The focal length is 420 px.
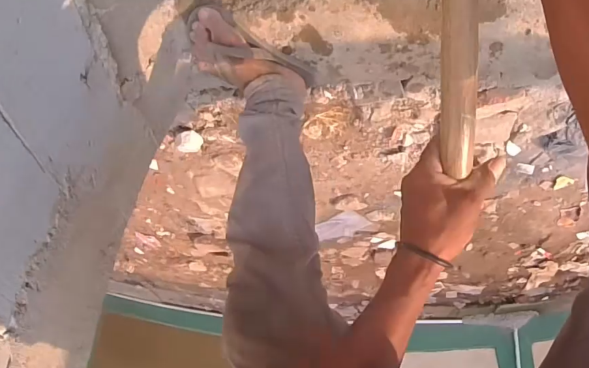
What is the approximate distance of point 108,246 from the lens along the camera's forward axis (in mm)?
569

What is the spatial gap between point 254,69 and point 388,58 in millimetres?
230

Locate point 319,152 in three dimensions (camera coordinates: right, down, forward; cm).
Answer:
(6.8, -8.6, 114.6)

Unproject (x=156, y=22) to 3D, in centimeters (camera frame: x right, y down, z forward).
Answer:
(-24.7, -25.7, 65.1)

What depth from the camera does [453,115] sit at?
329 millimetres

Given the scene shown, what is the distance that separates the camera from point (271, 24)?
25.99 inches

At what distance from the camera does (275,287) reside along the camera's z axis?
0.495 meters

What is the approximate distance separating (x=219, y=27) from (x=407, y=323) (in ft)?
1.739

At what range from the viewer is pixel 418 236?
0.349 m

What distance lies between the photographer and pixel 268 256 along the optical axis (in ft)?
1.712

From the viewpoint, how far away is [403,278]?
34.8 centimetres

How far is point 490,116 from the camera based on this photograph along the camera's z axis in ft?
2.969

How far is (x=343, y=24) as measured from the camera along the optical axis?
63.5 cm

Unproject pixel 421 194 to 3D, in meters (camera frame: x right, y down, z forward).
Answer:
(0.112, 0.011, 0.360)
